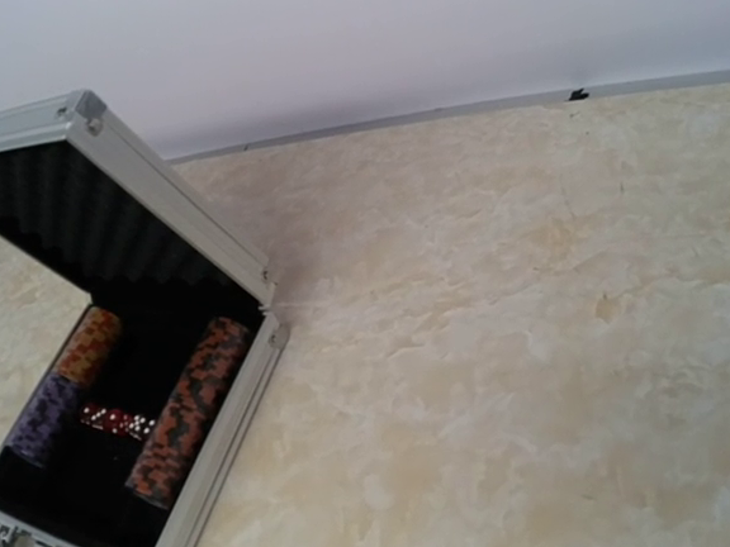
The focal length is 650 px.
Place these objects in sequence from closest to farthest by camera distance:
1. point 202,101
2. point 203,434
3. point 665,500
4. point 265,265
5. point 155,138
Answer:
1. point 665,500
2. point 203,434
3. point 265,265
4. point 202,101
5. point 155,138

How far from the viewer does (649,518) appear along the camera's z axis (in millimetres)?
312

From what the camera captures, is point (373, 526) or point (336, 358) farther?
point (336, 358)

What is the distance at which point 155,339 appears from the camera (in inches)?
20.55

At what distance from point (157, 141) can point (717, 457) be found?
676 mm

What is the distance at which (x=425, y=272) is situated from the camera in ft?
1.59

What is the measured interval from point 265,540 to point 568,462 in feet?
0.62

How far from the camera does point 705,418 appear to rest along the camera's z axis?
1.100ft

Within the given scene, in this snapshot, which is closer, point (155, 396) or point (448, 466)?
point (448, 466)

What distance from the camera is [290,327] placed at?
0.50 metres

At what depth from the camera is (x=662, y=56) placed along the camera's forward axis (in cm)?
54.7

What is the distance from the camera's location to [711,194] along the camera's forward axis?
43.7 cm

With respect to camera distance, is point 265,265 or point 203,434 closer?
point 203,434

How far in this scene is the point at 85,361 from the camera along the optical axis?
0.50m

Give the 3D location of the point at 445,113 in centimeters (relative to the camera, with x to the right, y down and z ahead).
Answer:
(8.0, -15.9, 63.0)

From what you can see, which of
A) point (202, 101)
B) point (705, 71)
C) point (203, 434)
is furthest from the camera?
point (202, 101)

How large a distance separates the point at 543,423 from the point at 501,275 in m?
0.12

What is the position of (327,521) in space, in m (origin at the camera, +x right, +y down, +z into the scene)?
(-0.023, 0.151, 0.378)

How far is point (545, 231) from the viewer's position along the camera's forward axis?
470 millimetres

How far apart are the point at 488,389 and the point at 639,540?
0.13 m

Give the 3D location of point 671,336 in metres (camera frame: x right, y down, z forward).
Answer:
(0.189, 0.039, 0.377)

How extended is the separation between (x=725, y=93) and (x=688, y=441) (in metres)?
0.33

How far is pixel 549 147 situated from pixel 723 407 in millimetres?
271
